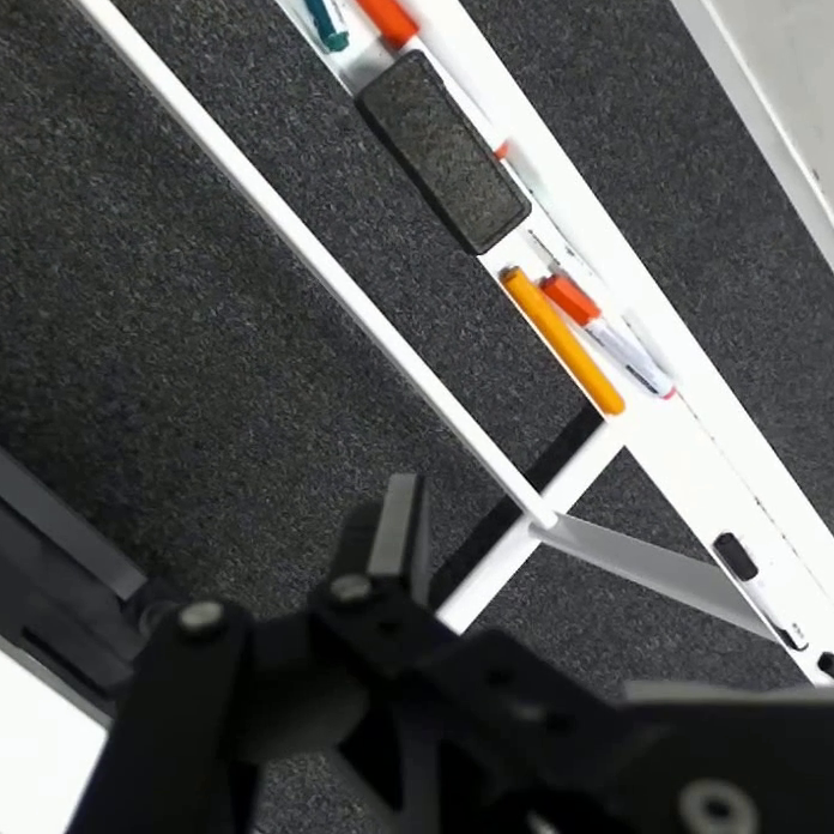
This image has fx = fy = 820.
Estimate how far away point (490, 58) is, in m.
0.541
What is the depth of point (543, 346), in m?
1.500
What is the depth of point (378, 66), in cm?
53.3
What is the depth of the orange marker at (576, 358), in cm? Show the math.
Actual size ≈ 14.0 cm
Edges: (506, 268), (619, 413)
Size in the image = √((619 - 506)² + (413 - 268)²) = 184 px
Depth = focal length · actual size / size in the image = 820 · 14.0 / 184 = 62.4 cm
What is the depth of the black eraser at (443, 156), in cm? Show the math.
Actual size ≈ 12.4 cm
Edges: (383, 71), (501, 238)
Size in the image = √((501 - 383)² + (238 - 71)²) = 204 px
Depth = focal length · actual size / size in the image = 820 · 12.4 / 204 = 49.8 cm
